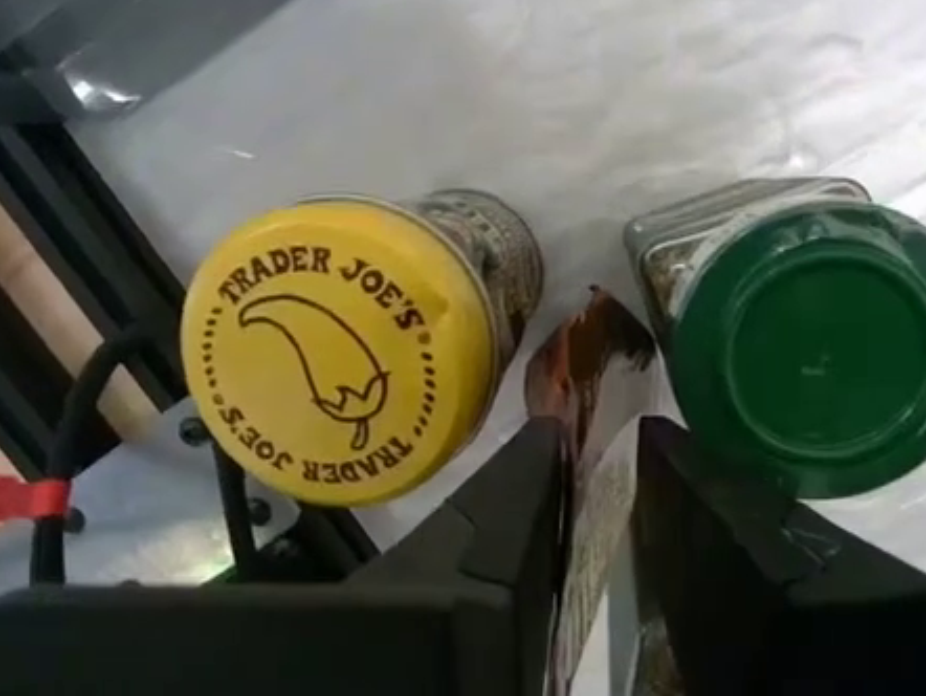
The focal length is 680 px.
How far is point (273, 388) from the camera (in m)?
0.10
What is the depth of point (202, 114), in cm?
20.9
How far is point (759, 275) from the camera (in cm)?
9.6
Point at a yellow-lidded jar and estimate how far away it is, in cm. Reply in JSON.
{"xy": [353, 321], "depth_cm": 9.9}
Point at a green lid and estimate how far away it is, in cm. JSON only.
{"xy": [828, 336], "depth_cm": 9.8}
